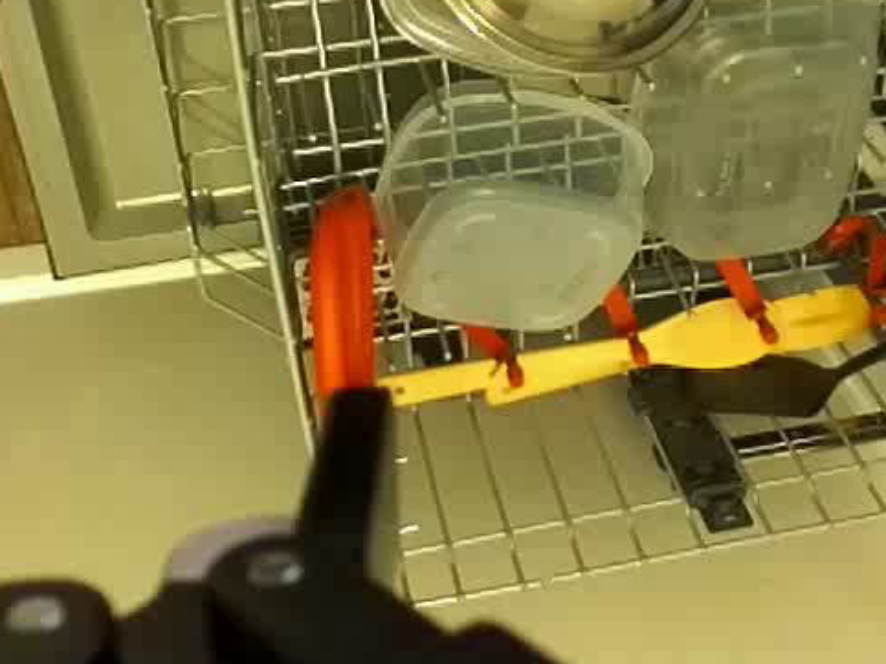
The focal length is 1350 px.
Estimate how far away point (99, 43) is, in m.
1.131
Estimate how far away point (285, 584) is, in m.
0.113
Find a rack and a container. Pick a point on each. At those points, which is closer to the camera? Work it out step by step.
Rack: at (538, 494), depth: about 95.1 cm
Container: at (514, 173), depth: about 78.3 cm
Comparison: 78.3 < 95.1
Closer: container
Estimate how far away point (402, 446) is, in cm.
98.9
